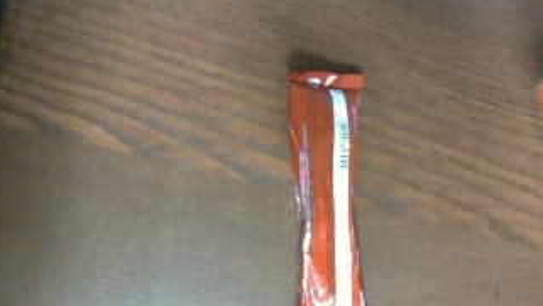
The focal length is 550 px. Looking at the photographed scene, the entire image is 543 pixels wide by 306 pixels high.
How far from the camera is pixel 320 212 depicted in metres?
0.336

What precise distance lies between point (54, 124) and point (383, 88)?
217mm

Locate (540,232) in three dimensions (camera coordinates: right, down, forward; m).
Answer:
(0.185, 0.055, 0.361)

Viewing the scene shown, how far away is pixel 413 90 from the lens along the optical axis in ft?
1.233

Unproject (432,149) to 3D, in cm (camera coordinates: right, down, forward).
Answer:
(11.0, -0.2, 36.9)

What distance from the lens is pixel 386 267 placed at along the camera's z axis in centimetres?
35.6

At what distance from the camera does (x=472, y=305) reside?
0.353 metres

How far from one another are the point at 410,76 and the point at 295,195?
0.377 feet

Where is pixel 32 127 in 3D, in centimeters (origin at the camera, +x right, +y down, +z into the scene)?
(-15.2, -1.6, 36.6)

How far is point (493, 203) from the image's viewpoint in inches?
14.33

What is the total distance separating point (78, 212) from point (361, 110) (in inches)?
7.68

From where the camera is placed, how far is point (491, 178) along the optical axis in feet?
1.204

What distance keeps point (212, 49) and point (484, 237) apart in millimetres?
223

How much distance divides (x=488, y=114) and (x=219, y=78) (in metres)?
0.187

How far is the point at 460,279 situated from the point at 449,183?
0.065 metres

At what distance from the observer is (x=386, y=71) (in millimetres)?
377

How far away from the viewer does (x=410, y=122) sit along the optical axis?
0.372 m

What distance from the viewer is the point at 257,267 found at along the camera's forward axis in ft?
1.162
